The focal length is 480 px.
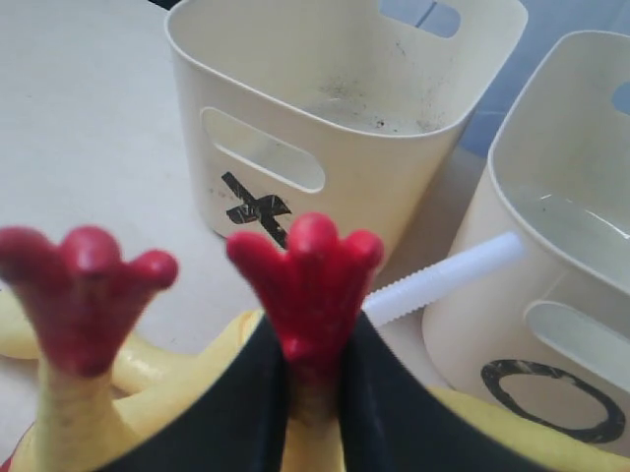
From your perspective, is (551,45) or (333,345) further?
(551,45)

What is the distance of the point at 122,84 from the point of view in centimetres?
47.3

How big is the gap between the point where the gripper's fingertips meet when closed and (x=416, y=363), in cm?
21.0

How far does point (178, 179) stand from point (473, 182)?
10.15 inches

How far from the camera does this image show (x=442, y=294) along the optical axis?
18.3cm

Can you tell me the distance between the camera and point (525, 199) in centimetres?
41.6

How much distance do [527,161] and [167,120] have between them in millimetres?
312

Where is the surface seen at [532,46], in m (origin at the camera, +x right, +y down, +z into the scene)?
(0.232, -0.179, 0.520)

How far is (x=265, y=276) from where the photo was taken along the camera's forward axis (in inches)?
3.32

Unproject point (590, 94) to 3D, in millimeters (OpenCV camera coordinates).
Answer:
(207, -90, 366)

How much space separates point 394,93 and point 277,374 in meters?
0.426

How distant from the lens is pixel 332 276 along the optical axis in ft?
0.274

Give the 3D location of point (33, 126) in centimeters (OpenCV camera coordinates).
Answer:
(-23.6, -7.5, 41.3)

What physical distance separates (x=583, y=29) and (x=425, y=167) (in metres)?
0.340

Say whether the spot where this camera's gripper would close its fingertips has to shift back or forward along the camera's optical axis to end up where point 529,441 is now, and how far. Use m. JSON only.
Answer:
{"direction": "forward", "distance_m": 0.077}

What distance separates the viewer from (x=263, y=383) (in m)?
0.083

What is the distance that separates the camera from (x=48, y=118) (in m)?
0.422

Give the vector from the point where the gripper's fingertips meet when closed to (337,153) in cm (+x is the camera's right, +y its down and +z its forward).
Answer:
(1.2, -6.2, 12.3)

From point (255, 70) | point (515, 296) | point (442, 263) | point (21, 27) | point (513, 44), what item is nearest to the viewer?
point (442, 263)

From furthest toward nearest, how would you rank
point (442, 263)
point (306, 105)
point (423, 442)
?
point (306, 105)
point (442, 263)
point (423, 442)

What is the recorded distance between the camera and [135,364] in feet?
0.786

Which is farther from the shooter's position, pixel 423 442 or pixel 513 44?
pixel 513 44

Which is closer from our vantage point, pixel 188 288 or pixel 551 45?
pixel 188 288

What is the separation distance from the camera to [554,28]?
49.8cm

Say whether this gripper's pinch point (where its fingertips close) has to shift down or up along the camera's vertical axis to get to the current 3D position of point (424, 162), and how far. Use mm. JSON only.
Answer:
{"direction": "up", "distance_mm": 59}

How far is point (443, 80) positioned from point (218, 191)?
238 mm

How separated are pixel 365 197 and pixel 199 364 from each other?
12.3 cm
